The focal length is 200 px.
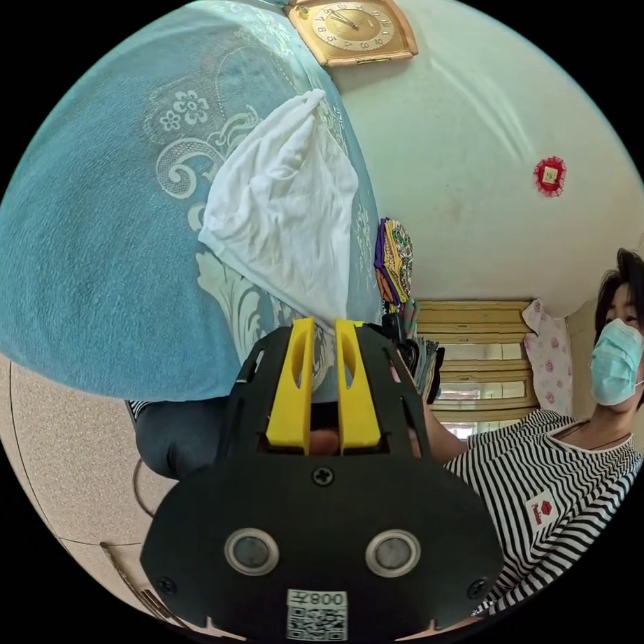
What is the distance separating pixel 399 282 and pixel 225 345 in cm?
84.9

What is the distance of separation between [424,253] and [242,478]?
1435mm

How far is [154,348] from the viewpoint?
78mm

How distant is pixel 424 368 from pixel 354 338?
41.39 inches

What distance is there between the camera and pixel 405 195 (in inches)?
31.80

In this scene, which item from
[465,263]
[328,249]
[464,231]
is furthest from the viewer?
[465,263]

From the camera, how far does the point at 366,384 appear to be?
8.1 centimetres

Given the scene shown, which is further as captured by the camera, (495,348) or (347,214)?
(495,348)

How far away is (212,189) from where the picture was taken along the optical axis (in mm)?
106

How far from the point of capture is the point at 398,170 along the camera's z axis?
68.8cm

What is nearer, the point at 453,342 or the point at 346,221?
the point at 346,221

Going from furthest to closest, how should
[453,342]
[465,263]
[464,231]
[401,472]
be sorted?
[453,342]
[465,263]
[464,231]
[401,472]

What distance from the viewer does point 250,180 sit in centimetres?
13.3

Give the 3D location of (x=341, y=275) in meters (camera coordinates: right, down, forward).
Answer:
(0.035, -0.085, 0.350)

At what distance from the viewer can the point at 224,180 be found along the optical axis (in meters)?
0.113

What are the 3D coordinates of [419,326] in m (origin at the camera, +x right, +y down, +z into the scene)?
(0.877, 0.034, 1.644)

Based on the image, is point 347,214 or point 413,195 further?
point 413,195

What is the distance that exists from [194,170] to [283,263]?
4.45 inches

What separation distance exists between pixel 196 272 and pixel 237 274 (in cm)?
3.5

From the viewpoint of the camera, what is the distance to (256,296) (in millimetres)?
149

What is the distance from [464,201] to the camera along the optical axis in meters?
0.735

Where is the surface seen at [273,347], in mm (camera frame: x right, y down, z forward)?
(-25, 13, 99)

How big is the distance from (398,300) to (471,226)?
0.661 metres
